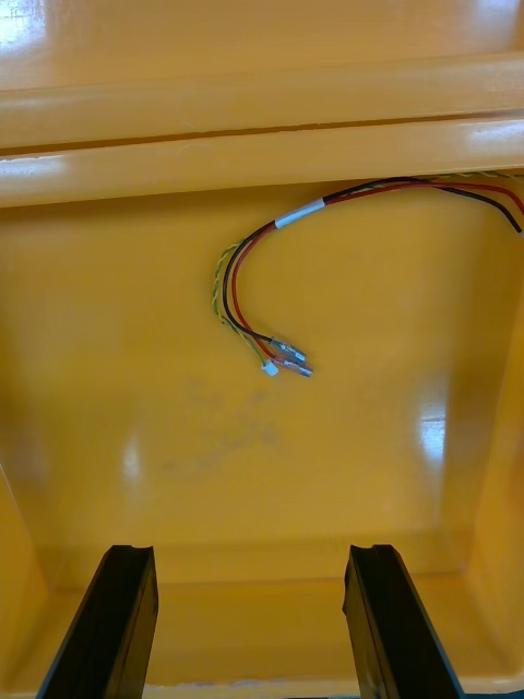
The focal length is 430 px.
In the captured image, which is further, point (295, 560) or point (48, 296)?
point (295, 560)

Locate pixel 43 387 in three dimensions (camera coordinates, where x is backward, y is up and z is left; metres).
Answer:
(-0.241, -0.021, 0.118)

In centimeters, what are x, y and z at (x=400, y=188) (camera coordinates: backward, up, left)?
(-19.7, 7.4, -6.8)

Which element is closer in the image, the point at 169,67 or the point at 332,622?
the point at 169,67

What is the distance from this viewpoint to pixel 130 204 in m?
0.200

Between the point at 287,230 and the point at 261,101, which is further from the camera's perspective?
the point at 287,230

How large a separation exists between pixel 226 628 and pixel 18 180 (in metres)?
0.293

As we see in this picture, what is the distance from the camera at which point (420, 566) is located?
30.5 cm

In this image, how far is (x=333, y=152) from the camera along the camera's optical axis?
0.133 metres

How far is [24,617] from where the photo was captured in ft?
0.930

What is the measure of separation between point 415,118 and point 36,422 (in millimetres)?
242

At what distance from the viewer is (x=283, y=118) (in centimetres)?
12.9

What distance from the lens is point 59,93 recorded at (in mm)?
127

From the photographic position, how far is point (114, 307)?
22.1cm

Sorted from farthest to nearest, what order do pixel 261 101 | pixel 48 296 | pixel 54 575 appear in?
pixel 54 575, pixel 48 296, pixel 261 101

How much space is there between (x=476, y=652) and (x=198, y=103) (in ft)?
1.110

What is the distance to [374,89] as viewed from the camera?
0.127 m

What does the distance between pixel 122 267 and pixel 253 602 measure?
246mm

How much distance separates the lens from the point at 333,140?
0.432ft

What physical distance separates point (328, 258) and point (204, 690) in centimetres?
26.9

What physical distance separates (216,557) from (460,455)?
176mm

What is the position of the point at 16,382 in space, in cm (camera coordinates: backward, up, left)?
(-24.0, -1.9, 13.2)

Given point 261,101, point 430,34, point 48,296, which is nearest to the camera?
point 261,101
